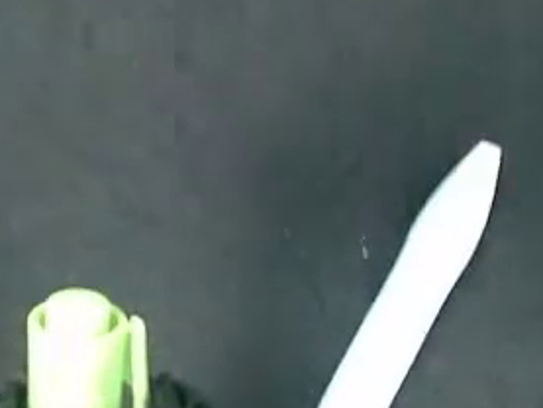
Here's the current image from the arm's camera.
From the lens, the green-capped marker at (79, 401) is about 4 inches away.
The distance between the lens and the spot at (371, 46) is 7 inches.
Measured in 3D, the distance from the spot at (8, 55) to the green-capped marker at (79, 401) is 3 inches.
